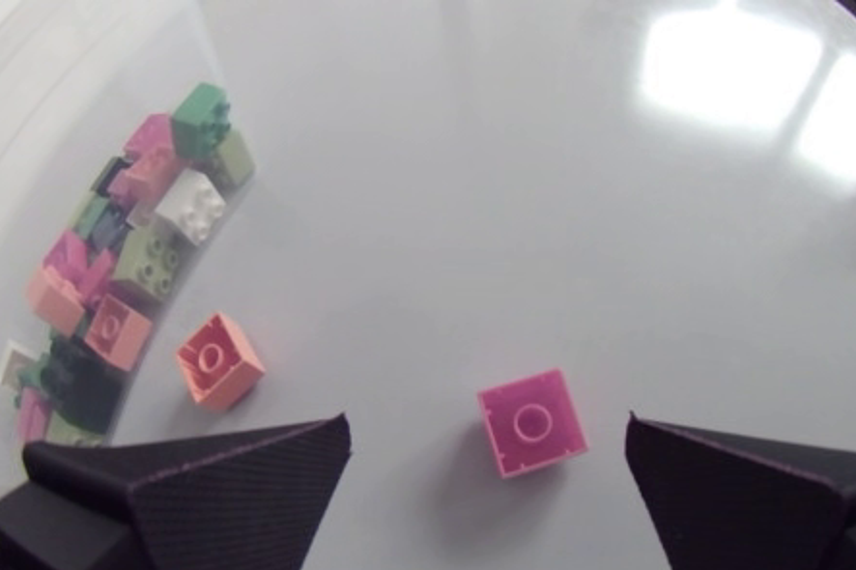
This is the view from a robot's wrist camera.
- How wide is the magenta brick seen at x=532, y=424 where the fingers would close on it? Answer in mm.
- 32 mm
- Of the two, the magenta brick seen at x=532, y=424 and the green brick seen at x=201, y=116, which is closest to the camera?
- the magenta brick
